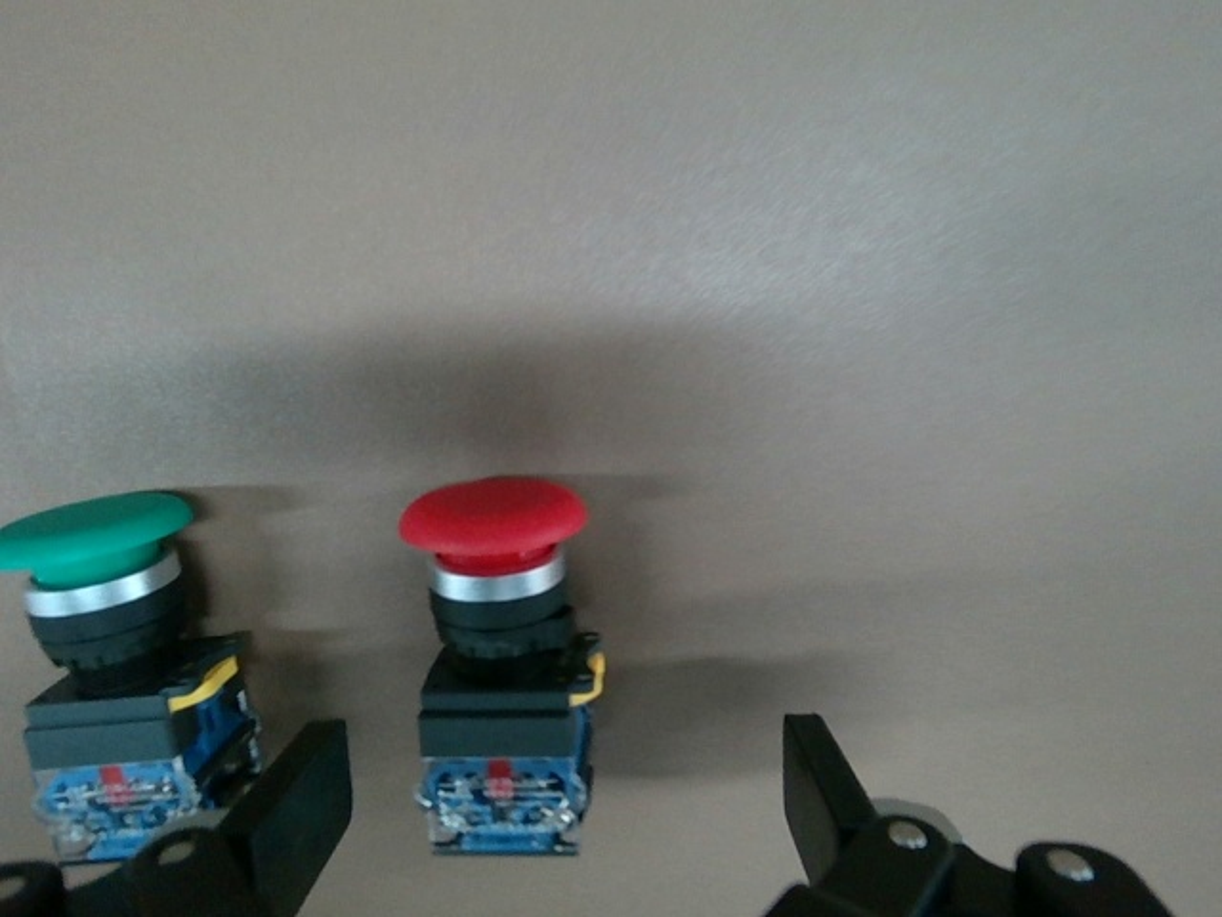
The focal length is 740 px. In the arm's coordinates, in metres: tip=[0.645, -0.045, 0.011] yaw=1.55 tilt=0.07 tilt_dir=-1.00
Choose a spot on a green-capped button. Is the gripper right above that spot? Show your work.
Green-capped button: at (86, 543)
Going straight down, the gripper lands at: (566, 730)
Offset right in the picture ≈ -0.102 m
Offset up in the picture ≈ 0.044 m
Picture right, in the arm's axes = (cos(yaw), sin(yaw)) = (cos(1.55), sin(1.55)) = (0.021, 1.000)
Picture up, in the arm's axes = (-sin(yaw), cos(yaw)) = (-1.000, 0.021)
Move = offset right · picture right + offset up · picture up = -0.102 · (0.021, 1.000) + 0.044 · (-1.000, 0.021) = (-0.046, -0.101) m
New position = tip + move = (0.645, -0.045) + (-0.046, -0.101) = (0.599, -0.146) m
Distance to move = √((-0.046)² + (-0.101)²) = 0.111 m
Lined up (within 0.02 m)? 0.111 ≥ 0.02, so no
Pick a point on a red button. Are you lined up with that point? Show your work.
Red button: at (493, 526)
Going straight down, the gripper lands at: (566, 730)
Offset right in the picture ≈ -0.014 m
Offset up in the picture ≈ 0.048 m
Picture right, in the arm's axes = (cos(yaw), sin(yaw)) = (cos(1.55), sin(1.55)) = (0.021, 1.000)
Picture up, in the arm's axes = (-sin(yaw), cos(yaw)) = (-1.000, 0.021)
Move = offset right · picture right + offset up · picture up = -0.014 · (0.021, 1.000) + 0.048 · (-1.000, 0.021) = (-0.048, -0.013) m
New position = tip + move = (0.645, -0.045) + (-0.048, -0.013) = (0.597, -0.058) m
Distance to move = √((-0.048)² + (-0.013)²) = 0.050 m
Lined up (within 0.02 m)? 0.050 ≥ 0.02, so no
